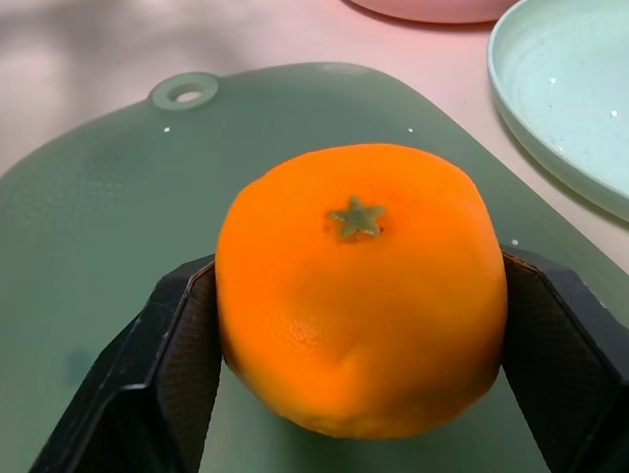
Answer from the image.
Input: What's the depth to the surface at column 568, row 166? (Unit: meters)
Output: Looks like 0.149 m.
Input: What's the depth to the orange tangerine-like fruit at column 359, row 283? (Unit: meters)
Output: Looks like 0.068 m.
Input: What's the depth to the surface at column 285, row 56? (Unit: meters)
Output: Looks like 0.233 m.
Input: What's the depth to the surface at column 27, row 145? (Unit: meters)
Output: Looks like 0.202 m.
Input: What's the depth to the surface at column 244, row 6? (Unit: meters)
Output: Looks like 0.278 m.
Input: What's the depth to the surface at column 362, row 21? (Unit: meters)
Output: Looks like 0.253 m.
